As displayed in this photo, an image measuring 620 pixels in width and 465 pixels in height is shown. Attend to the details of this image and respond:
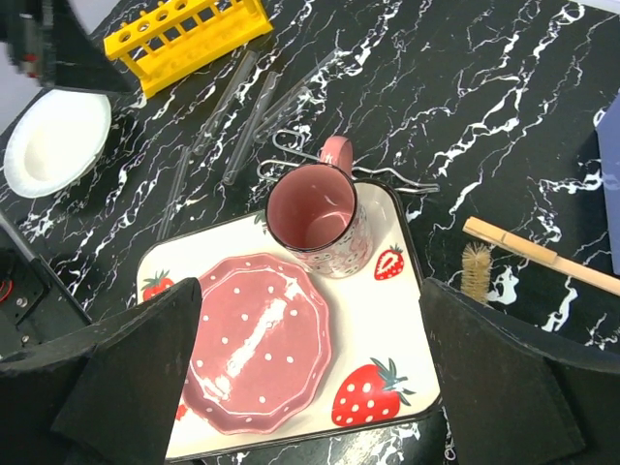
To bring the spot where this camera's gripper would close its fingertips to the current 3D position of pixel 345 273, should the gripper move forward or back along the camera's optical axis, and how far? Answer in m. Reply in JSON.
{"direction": "forward", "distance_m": 0.265}

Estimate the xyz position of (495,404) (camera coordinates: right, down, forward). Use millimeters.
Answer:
(43, 39, 88)

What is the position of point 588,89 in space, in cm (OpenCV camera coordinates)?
(31.2, -16.7, 42.7)

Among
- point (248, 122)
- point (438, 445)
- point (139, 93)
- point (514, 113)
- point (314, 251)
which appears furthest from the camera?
point (139, 93)

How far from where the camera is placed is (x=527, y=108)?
43.9cm

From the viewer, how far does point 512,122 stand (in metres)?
0.439

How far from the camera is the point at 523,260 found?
39.0 centimetres

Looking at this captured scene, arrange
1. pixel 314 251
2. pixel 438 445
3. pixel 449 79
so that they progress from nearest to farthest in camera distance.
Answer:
pixel 314 251 → pixel 438 445 → pixel 449 79

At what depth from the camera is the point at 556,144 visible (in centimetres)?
41.7

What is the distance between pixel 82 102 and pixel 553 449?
29.50 inches

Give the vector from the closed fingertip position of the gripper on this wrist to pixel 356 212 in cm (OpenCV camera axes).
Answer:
(3.8, -4.0, 17.9)

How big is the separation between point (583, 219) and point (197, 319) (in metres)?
0.406

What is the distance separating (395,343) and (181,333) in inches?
12.18

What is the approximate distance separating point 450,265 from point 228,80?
43.1 cm

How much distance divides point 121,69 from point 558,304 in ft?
2.459

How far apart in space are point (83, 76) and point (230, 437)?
0.393m

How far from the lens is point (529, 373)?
0.242 ft

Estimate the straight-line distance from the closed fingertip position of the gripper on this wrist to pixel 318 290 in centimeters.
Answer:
27.2

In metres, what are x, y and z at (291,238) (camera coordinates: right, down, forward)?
(-0.024, 0.002, 0.394)

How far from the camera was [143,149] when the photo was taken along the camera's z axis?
23.29 inches

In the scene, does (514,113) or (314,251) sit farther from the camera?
(514,113)

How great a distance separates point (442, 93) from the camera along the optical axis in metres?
0.477

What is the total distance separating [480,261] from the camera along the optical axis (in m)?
0.380

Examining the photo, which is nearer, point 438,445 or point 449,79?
point 438,445

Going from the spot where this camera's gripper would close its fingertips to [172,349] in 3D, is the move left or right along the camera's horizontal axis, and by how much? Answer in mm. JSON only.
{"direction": "left", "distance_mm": 42}

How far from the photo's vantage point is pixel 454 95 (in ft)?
1.544

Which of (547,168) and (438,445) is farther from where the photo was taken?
(547,168)
